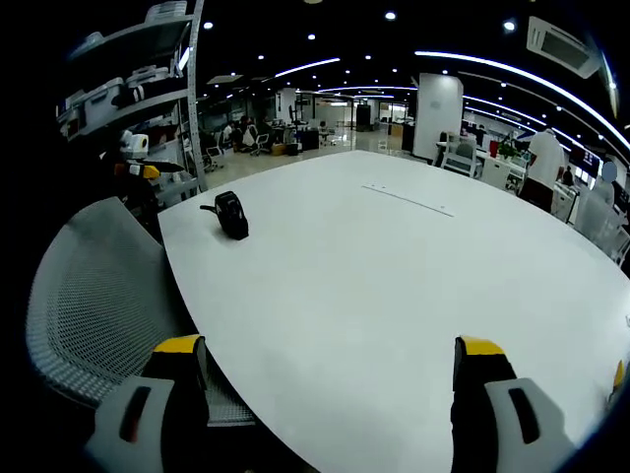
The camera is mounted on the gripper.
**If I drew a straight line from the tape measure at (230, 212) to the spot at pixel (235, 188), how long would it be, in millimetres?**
They're about 348 mm apart.

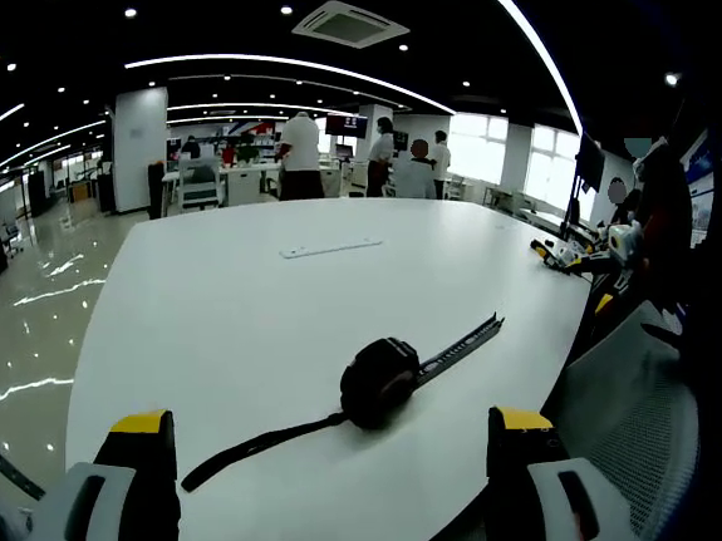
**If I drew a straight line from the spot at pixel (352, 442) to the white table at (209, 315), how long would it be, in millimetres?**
They're about 302 mm apart.

